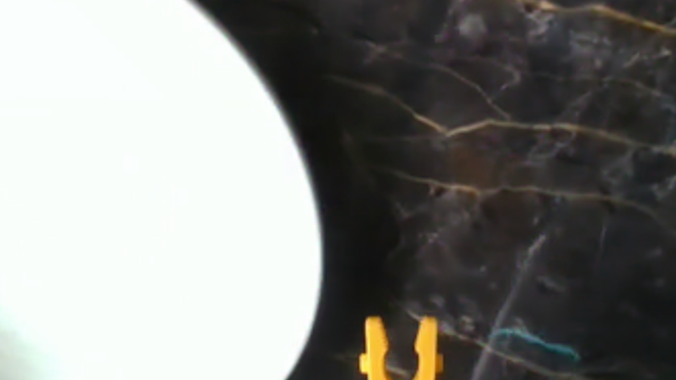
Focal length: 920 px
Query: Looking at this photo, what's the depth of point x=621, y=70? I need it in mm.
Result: It's roughly 279 mm from the lens.
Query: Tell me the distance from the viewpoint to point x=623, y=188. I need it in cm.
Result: 29 cm.
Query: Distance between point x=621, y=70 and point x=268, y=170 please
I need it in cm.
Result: Roughly 12 cm.
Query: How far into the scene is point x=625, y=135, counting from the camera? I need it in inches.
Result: About 11 in.
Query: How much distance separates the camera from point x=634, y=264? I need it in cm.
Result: It's 30 cm away.
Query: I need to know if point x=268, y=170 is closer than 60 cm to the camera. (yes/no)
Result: Yes.
